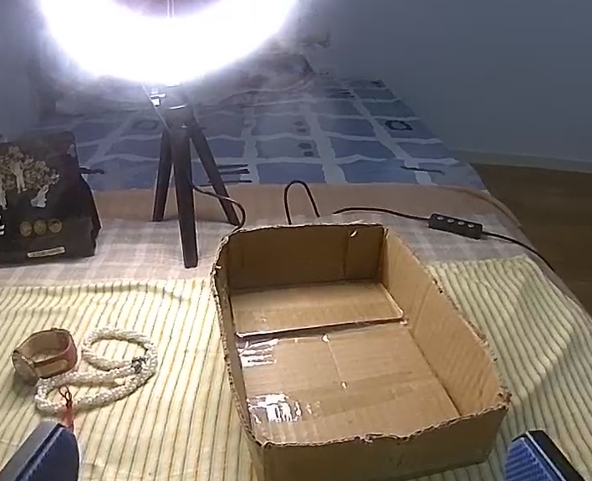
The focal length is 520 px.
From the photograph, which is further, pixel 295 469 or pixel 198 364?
pixel 198 364

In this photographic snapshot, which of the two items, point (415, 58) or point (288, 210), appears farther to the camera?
point (415, 58)

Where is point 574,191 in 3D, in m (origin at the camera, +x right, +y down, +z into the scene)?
(1.042, -0.196, 1.733)

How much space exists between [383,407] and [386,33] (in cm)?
159.8

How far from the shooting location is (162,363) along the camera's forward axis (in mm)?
419

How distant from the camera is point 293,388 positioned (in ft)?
1.270

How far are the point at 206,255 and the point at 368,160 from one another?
0.449 metres

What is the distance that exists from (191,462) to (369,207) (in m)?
0.465

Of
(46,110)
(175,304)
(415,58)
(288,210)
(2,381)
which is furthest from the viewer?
(415,58)

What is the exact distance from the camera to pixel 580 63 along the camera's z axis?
1.745m

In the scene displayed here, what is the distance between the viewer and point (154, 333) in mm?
452

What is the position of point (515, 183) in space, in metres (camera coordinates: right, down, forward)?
(0.809, -0.219, 1.779)

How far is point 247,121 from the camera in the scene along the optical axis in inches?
45.57

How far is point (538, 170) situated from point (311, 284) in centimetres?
173.7

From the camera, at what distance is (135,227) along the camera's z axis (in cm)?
64.6

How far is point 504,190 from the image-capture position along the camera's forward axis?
1707mm

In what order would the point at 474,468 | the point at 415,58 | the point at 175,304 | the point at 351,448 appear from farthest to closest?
1. the point at 415,58
2. the point at 175,304
3. the point at 474,468
4. the point at 351,448

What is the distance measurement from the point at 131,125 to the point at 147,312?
30.66 inches

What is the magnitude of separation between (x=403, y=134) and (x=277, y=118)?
0.970 ft

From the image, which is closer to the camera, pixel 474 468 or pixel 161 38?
pixel 474 468

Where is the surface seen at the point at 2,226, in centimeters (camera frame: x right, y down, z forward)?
(-34.6, -2.2, 54.0)

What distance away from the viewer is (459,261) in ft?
1.893

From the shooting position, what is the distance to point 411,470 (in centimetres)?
30.3
